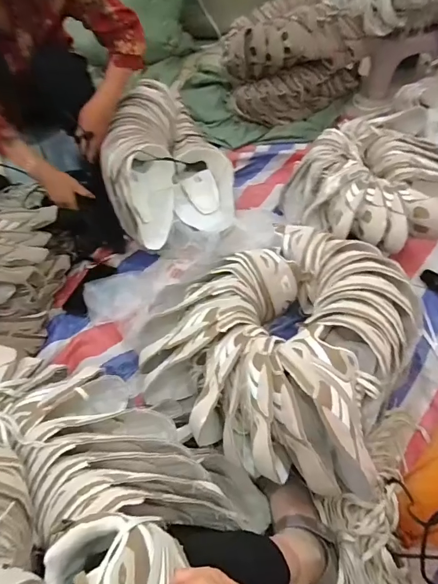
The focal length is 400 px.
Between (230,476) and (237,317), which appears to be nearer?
(230,476)

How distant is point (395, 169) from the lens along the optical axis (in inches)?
41.39

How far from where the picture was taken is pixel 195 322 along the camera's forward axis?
0.78m

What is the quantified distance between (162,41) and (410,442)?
67.34 inches

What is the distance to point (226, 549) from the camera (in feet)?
1.79

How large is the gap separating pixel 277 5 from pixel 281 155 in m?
0.53

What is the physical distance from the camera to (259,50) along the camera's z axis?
1213 mm

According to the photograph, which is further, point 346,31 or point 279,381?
point 346,31

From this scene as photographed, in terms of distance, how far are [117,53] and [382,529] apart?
109.5 centimetres

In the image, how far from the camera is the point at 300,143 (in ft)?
4.26

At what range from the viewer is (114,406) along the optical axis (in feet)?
2.28

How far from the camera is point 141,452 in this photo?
55.8 centimetres

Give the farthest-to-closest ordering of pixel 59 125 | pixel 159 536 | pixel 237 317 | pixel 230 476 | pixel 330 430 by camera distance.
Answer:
pixel 59 125 > pixel 237 317 > pixel 230 476 > pixel 330 430 > pixel 159 536

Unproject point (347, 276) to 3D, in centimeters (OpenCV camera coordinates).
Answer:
(25.8, -3.2, 80.2)

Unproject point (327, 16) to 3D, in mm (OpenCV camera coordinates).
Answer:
(331, -836, 1216)

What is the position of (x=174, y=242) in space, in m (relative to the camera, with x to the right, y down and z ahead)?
(-0.117, -0.131, 1.059)

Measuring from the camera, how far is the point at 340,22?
1.23 meters

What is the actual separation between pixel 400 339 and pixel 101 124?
2.764ft

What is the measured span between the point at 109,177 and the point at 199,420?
66.2 cm

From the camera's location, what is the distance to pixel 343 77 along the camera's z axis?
1387 millimetres

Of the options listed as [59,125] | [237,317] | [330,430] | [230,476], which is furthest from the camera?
[59,125]

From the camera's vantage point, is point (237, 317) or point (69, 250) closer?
point (237, 317)

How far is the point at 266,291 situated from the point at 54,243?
0.63 meters
